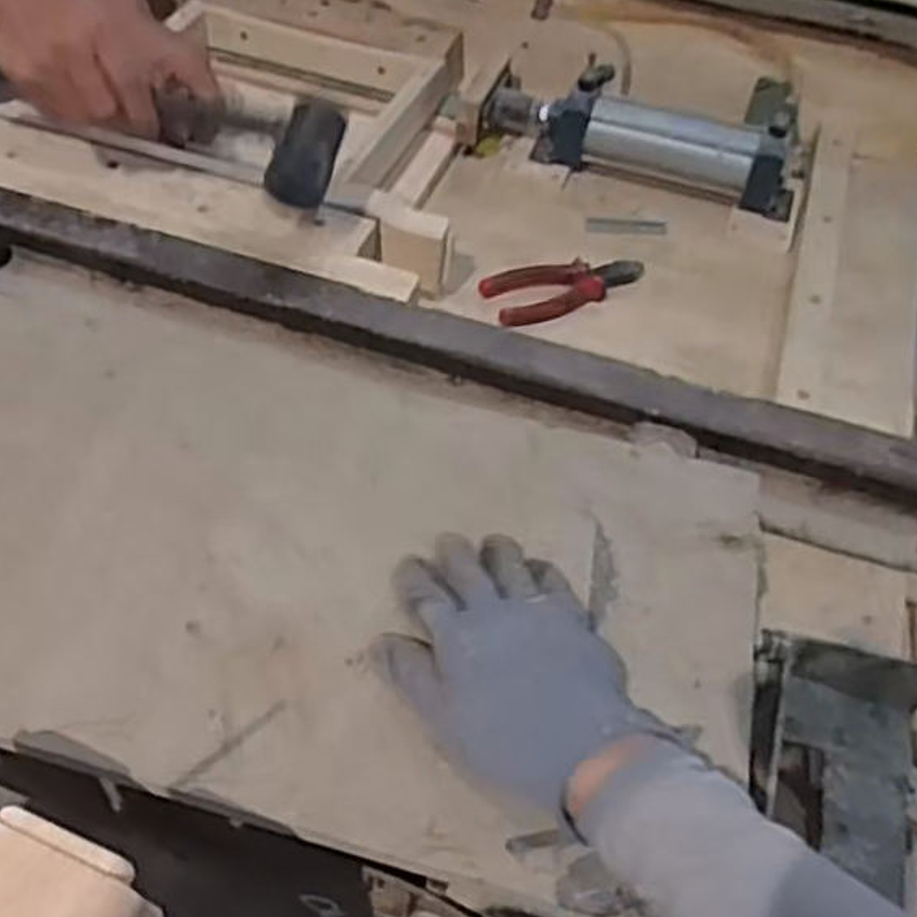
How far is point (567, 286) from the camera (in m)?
0.866
